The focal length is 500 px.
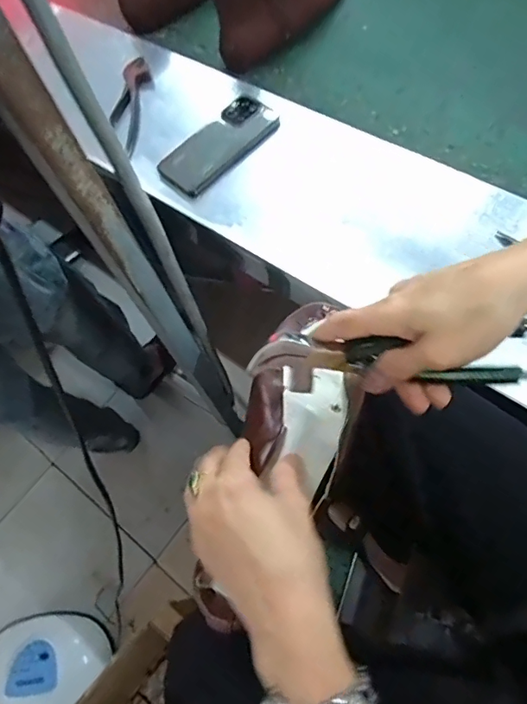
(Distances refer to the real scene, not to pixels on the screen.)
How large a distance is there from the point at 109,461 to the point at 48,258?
65.0cm

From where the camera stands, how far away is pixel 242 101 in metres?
0.703

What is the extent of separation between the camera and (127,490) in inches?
49.78

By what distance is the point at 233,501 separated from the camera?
286 mm

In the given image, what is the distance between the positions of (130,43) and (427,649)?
91.4 cm

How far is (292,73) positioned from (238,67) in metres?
0.086

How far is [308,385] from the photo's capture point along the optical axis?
356 mm

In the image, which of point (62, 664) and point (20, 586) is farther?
point (20, 586)

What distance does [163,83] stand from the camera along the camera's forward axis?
76.2 centimetres

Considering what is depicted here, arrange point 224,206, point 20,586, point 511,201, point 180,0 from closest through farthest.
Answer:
point 511,201 < point 224,206 < point 180,0 < point 20,586

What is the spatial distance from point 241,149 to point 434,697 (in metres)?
0.653

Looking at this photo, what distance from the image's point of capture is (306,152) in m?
0.676

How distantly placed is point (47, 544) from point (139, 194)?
1.260 meters

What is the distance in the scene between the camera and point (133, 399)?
1.377m

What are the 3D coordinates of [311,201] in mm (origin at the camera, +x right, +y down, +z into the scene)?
(62, -193, 640)

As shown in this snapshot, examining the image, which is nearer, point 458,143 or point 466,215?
point 466,215

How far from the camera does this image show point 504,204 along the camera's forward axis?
57.1 cm

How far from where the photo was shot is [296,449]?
0.370m

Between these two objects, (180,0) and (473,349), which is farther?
(180,0)

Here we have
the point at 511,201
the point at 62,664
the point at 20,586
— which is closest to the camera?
the point at 511,201

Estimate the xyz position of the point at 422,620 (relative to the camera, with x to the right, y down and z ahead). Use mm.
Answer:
(164, 278, 515)

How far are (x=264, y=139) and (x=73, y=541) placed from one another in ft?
4.025

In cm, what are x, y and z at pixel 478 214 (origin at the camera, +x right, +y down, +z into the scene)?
(24.9, -15.9, 57.6)
